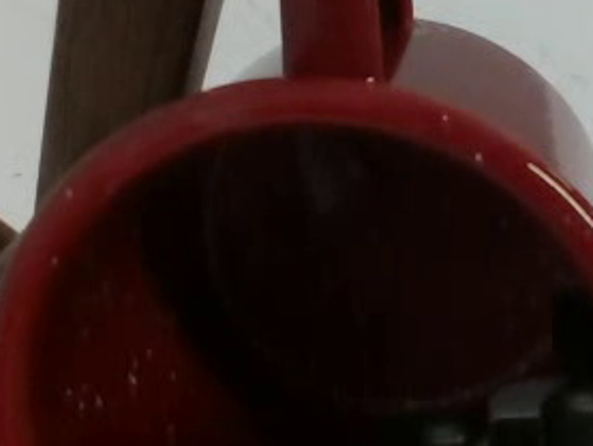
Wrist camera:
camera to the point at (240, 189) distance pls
The camera is 23.3 cm from the point at (240, 189).
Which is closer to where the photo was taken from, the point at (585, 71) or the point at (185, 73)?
Closer: the point at (185, 73)
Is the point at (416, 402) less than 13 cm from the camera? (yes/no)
No.
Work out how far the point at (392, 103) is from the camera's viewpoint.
16.0 cm.
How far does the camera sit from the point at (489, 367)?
About 23.8 cm from the camera.
